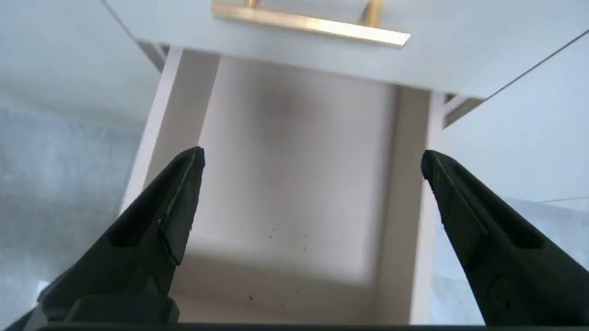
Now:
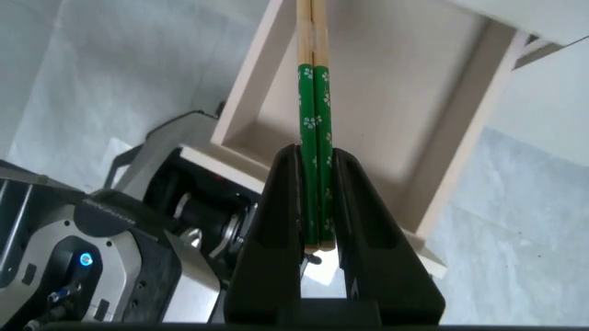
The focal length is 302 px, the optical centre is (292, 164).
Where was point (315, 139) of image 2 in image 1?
moved
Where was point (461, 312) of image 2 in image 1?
out of view
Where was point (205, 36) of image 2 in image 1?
[117, 156]
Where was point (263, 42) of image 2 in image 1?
[148, 162]
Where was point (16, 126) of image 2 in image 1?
out of view
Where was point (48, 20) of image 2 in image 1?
out of view
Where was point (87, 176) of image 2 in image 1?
out of view
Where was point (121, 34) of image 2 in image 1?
[15, 173]
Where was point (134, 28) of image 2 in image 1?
[31, 164]
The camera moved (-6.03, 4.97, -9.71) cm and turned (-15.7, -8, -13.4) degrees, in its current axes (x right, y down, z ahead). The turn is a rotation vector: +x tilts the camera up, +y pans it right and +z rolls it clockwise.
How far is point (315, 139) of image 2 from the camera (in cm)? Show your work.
Match in image 1: it moved, so can't triangulate
Depth by eye ≈ 11.7 cm
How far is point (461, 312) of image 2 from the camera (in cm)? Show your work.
Match in image 1: out of view, so can't triangulate
Depth by eye ≈ 95.0 cm
